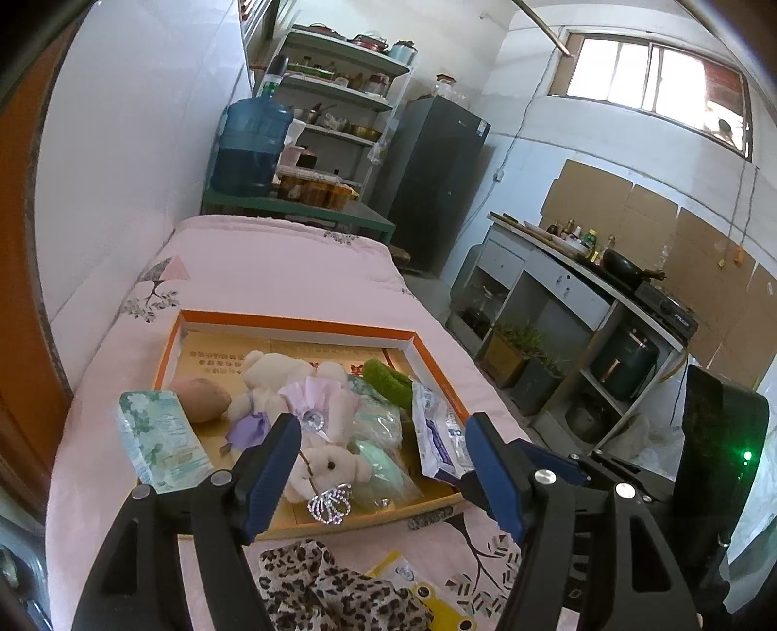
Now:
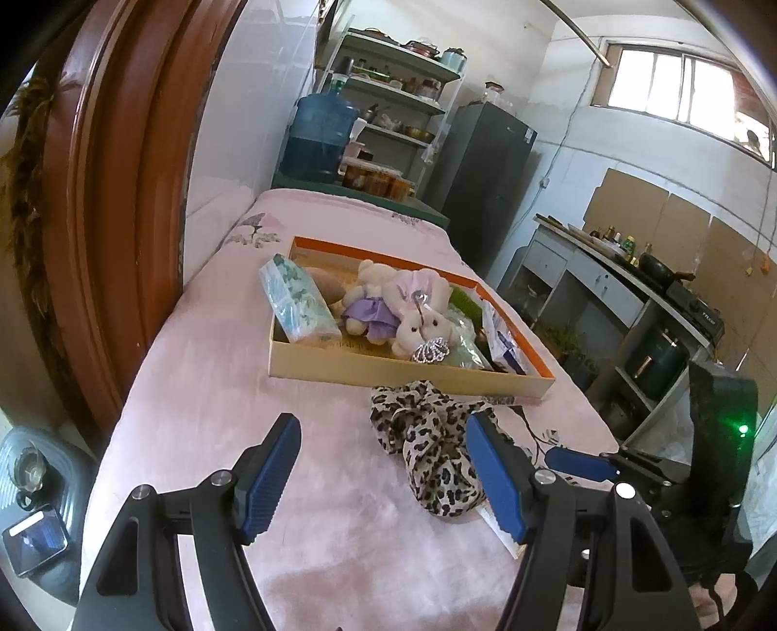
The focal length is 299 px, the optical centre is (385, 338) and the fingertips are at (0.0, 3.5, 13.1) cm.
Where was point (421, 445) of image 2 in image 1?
out of view
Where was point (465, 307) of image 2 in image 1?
[389, 392]
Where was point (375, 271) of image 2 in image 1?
[263, 368]
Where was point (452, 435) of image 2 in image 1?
[351, 624]
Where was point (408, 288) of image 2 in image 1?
[299, 404]
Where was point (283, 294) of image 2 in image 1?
[137, 453]
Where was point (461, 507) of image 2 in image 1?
out of view
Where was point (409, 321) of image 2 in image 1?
[296, 465]
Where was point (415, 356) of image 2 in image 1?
[310, 507]
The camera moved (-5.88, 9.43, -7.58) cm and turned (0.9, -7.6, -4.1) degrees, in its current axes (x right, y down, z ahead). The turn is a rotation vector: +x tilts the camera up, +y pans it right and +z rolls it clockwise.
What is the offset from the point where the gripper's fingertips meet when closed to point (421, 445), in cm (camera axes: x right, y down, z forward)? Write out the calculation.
Match in image 1: out of view, so can't triangulate
Depth ~ 16.0 cm
Right of the camera ~ 2.0 cm
Down from the camera ~ 6.0 cm
From the fingertips = (right, down, depth) - fingertips = (2.0, 6.0, 16.0) - (0.0, 3.5, 13.1) = (2.0, 2.5, 2.9) cm
Between the fingers? no
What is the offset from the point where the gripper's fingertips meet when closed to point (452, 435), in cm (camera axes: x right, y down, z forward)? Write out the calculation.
Match in image 1: (351, 624)
Lens distortion: too large to triangulate
Depth ~ 18.1 cm
Right of the camera ~ 4.3 cm
Down from the camera ~ 6.2 cm
From the fingertips = (right, down, depth) - fingertips = (4.3, 6.2, 18.1) - (0.0, 3.5, 13.1) = (4.3, 2.7, 5.0) cm
Between the fingers? no
